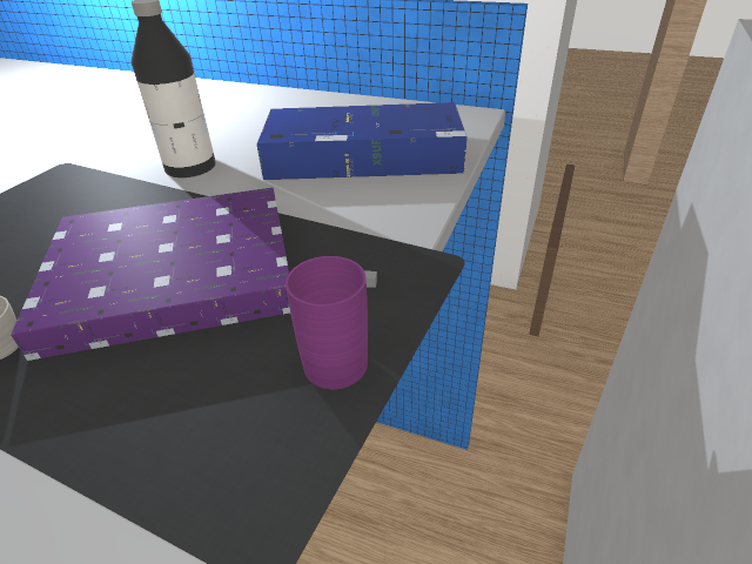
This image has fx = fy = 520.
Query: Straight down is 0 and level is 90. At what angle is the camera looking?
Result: ~51 deg
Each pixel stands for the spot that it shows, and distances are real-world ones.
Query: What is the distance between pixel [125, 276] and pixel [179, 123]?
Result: ~25.7 centimeters
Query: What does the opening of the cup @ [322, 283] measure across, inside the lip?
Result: ~5.3 centimeters
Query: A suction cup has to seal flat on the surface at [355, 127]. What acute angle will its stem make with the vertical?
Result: ~0 deg
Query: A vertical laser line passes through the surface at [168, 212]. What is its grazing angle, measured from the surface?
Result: ~90 deg
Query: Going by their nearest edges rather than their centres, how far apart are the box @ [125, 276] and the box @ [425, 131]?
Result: ~7.8 centimeters
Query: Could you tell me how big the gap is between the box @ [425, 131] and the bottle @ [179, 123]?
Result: ~7.3 centimeters
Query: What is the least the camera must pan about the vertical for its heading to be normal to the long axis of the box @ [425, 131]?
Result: ~1 deg
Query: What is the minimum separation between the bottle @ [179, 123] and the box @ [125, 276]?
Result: ~11.9 centimeters
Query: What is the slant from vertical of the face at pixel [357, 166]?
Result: ~0 deg
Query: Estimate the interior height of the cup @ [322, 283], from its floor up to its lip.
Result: ~8.0 centimeters
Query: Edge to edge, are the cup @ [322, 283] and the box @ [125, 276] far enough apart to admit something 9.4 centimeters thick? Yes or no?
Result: No
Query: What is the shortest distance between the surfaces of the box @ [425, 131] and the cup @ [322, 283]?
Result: ~29.2 centimeters
